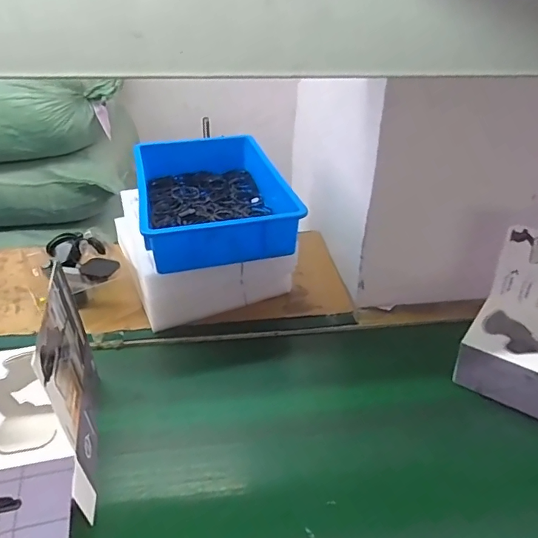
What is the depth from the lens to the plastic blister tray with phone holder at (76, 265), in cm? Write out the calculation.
Edge pixels: (58, 234), (97, 285)
Physical size across the line of sight ≈ 12.1 cm
Size in the image = √((97 − 58)² + (285 − 234)²) = 64 px
Focal length ≈ 440 px
Distance = focal length × physical size / size in the image = 440 × 12.1 / 64 = 83.2 cm
